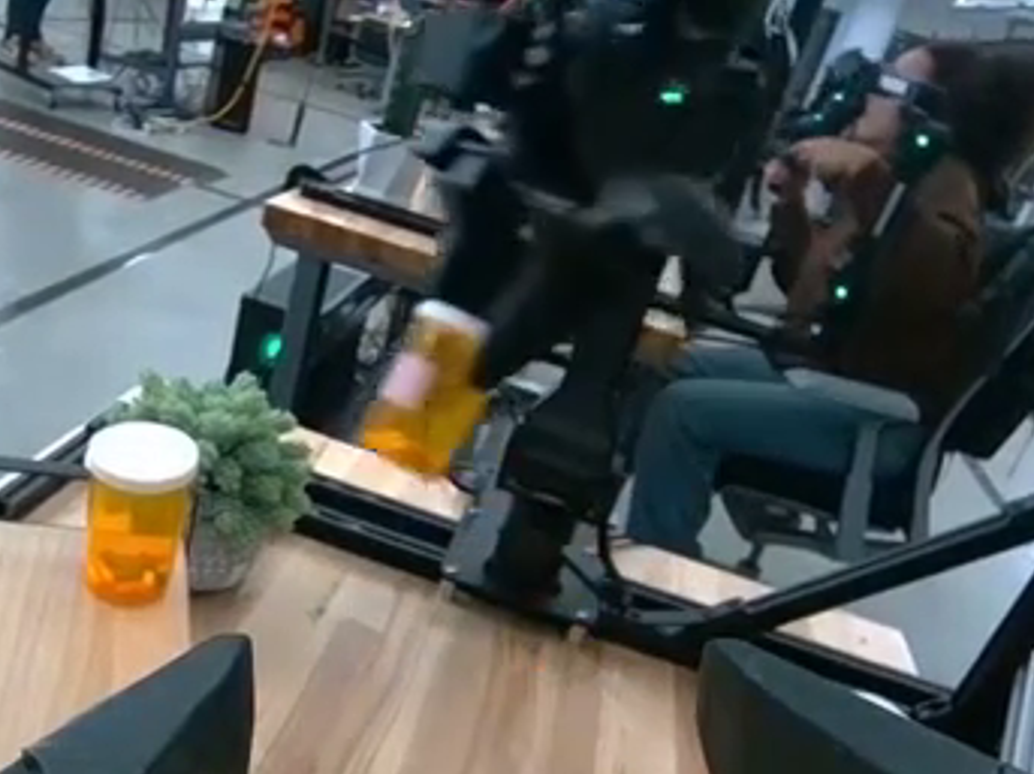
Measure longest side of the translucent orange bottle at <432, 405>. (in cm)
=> ~6.3 cm
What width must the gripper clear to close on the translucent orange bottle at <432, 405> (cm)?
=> ~4.0 cm
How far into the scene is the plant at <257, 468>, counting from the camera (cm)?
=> ~64.1 cm
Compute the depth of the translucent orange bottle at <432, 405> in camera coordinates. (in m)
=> ~0.373 m
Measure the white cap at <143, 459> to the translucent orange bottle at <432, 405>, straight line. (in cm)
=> ~12.5 cm
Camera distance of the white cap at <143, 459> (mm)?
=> ~407 mm
